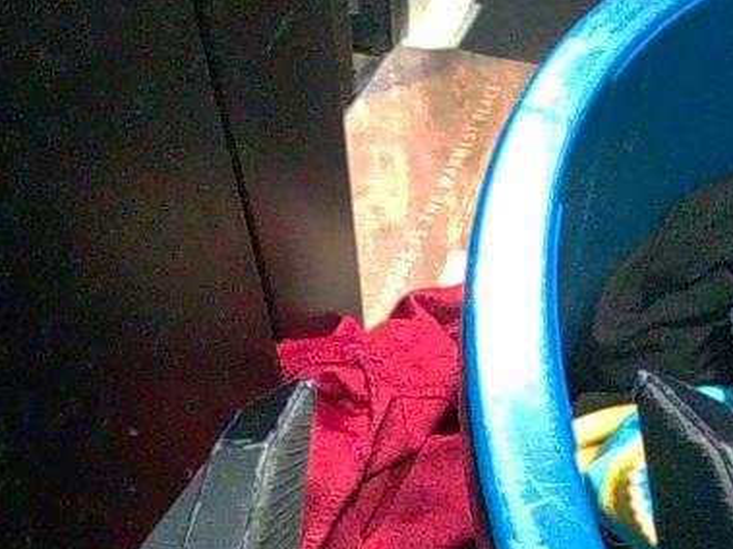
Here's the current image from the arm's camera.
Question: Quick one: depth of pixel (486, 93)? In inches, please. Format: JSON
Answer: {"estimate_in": 39.6}

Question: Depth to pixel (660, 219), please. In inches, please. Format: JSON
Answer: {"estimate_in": 9.6}

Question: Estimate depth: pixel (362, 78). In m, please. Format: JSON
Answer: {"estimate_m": 1.040}

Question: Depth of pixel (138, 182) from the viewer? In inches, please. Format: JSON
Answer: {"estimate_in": 8.5}

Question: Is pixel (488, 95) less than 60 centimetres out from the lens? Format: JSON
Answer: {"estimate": false}

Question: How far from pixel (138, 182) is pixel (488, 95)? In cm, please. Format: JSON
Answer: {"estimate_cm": 84.0}

